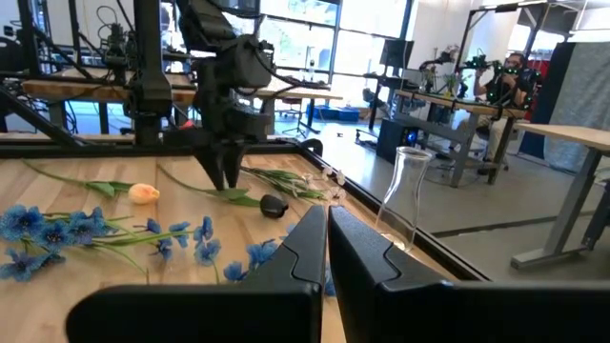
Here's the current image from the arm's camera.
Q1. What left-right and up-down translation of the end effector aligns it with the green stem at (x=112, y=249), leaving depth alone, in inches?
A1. Left 9.4 inches, down 6.4 inches

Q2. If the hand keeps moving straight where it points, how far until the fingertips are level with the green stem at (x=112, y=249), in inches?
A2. About 8.4 inches

